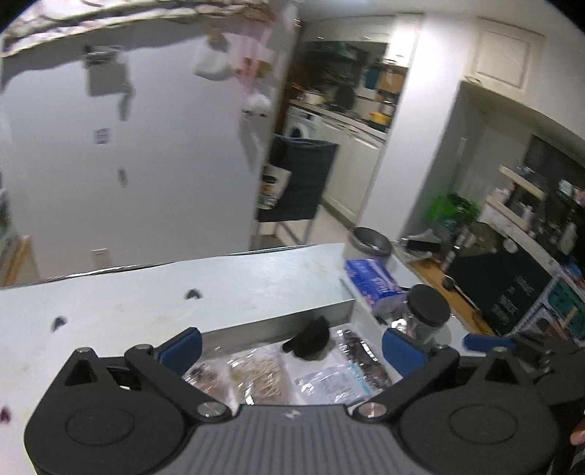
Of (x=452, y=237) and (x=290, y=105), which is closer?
(x=452, y=237)

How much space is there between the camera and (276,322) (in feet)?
1.318

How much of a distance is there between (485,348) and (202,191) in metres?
1.090

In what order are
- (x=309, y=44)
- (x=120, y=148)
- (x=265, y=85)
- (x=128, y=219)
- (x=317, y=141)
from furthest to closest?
(x=309, y=44) → (x=317, y=141) → (x=128, y=219) → (x=265, y=85) → (x=120, y=148)

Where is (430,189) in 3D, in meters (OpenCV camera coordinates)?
(0.936, -0.517, 1.607)

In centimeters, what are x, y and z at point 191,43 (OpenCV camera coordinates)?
(-34.1, -75.8, 64.3)

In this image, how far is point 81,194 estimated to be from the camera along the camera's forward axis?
794 mm

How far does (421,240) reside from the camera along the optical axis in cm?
166.7

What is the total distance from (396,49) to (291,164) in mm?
1385

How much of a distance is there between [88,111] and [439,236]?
2030mm

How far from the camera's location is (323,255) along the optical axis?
2.081 feet

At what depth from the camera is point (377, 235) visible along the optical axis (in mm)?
660

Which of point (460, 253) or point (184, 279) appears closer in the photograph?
point (184, 279)

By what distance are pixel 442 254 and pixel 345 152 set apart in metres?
1.176

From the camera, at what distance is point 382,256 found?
0.592 meters

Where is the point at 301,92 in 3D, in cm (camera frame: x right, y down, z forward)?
(11.1, -193.1, 258.2)

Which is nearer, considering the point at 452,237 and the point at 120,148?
the point at 120,148

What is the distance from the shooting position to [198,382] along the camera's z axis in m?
0.316

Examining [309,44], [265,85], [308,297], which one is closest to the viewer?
[308,297]

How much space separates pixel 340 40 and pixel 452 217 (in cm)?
199.7

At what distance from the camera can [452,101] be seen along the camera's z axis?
1190 millimetres

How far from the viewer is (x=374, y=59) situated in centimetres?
211.4

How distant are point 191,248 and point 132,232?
0.295 metres
